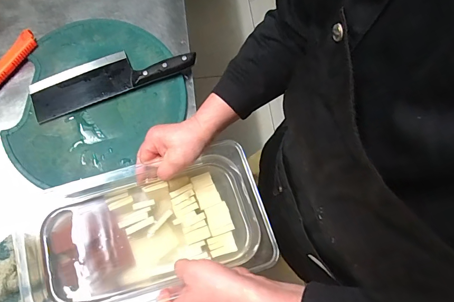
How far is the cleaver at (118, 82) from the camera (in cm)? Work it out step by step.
Edge pixels: (34, 109), (194, 52)
Actual size ≈ 30.5 cm
Size in the image = √((194 - 34)² + (109 - 52)²) = 170 px
Focal length ≈ 330 px
Depth = focal length · actual size / size in the image = 330 · 30.5 / 170 = 59.2 cm
